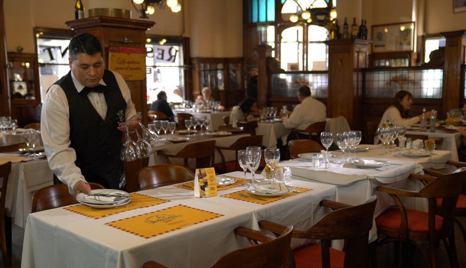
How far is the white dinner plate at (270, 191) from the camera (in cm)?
269.9
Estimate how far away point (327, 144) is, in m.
3.766
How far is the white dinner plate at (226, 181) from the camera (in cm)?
304.7
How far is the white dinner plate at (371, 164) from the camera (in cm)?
352.0
